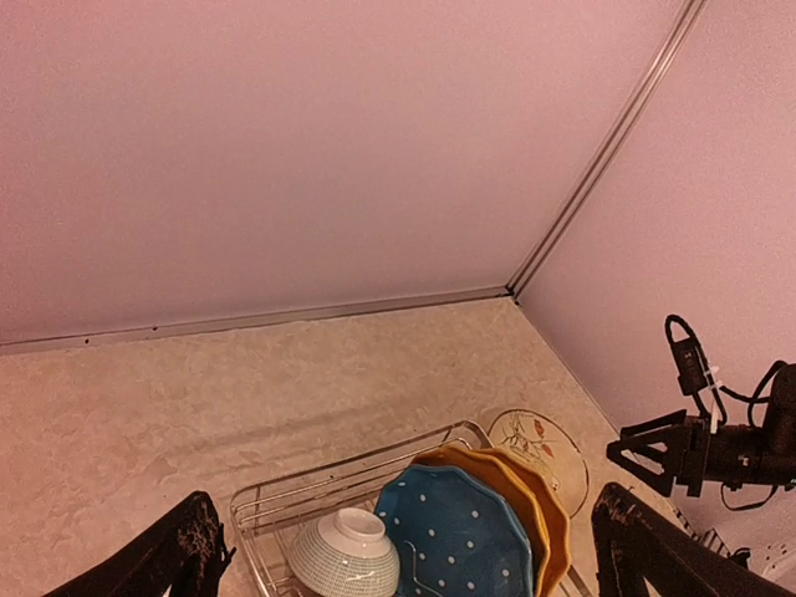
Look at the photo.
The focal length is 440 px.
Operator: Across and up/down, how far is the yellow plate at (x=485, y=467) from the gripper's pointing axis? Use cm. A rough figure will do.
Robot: right: 8, down: 22
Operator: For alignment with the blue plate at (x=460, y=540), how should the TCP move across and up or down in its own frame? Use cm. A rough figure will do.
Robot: right: 6, down: 28
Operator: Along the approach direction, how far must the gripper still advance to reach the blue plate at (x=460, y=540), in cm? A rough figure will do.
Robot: 17
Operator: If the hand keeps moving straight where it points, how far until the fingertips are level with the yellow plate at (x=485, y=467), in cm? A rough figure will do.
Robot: 21
